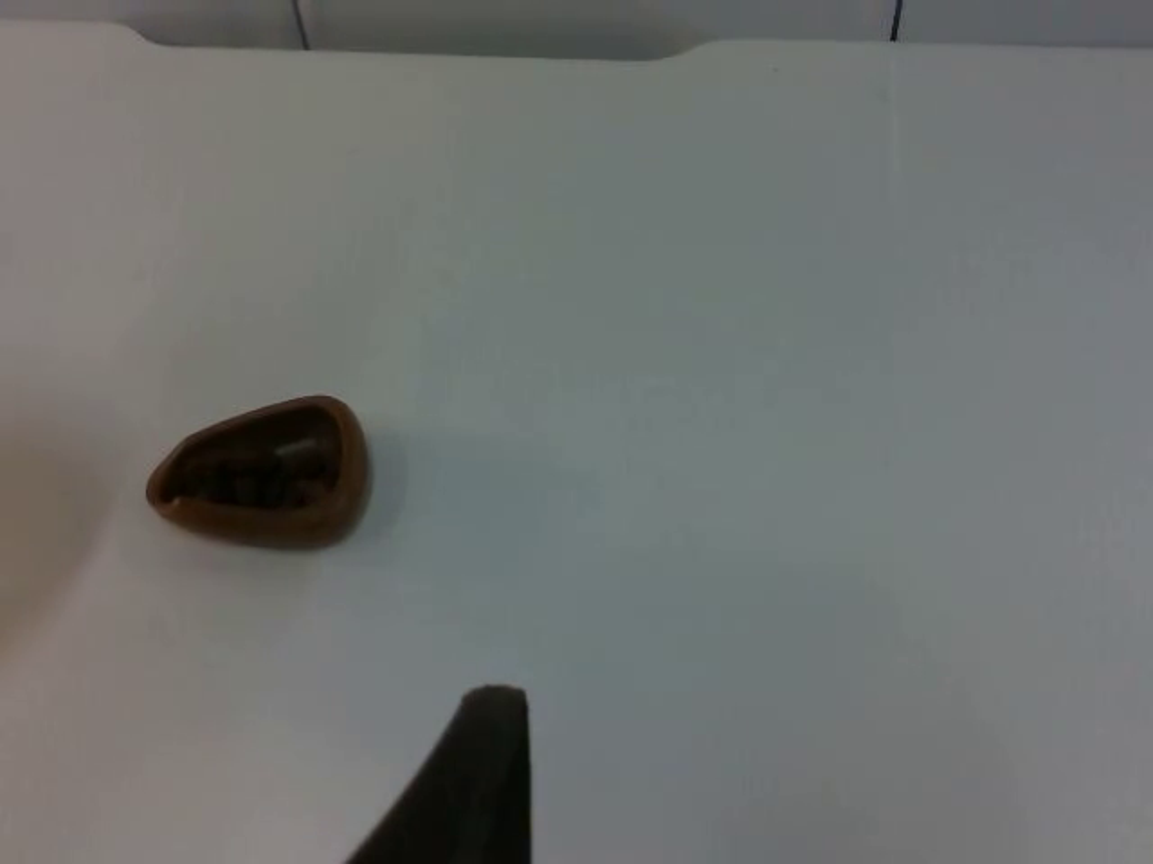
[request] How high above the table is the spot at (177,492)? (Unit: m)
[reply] Its height is 0.015 m.
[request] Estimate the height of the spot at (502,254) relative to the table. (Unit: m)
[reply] It's 0.000 m up.
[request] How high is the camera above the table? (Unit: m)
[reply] The camera is at 0.386 m.
